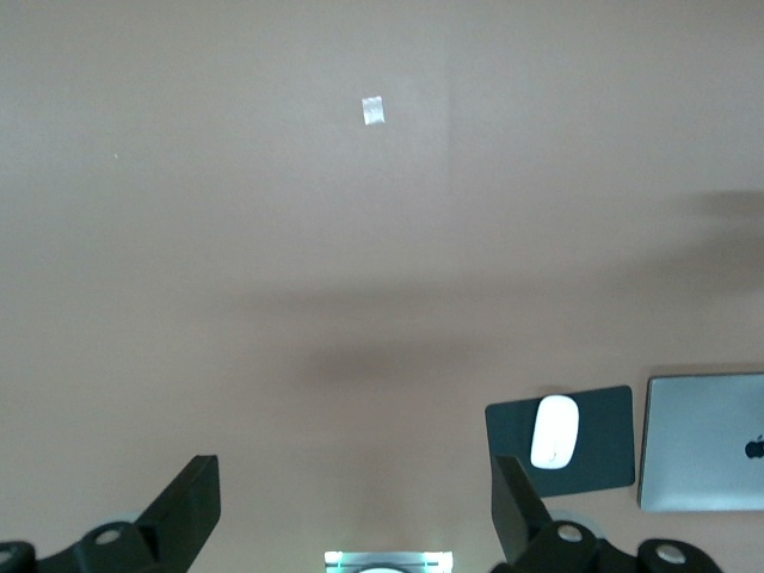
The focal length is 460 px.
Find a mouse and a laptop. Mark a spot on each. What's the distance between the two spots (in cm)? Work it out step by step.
Mouse: at (555, 430), depth: about 64.2 cm
Laptop: at (704, 420), depth: about 64.2 cm
Offset across the image: about 21.1 cm
Depth offset = 64.2 - 64.2 = 0.0 cm
Straight-line distance = sqrt(offset across the image^2 + depth offset^2) = sqrt(21.1^2 + 0.0^2) = 21.1 cm
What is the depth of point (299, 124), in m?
0.567
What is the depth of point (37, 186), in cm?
58.7
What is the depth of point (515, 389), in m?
0.647
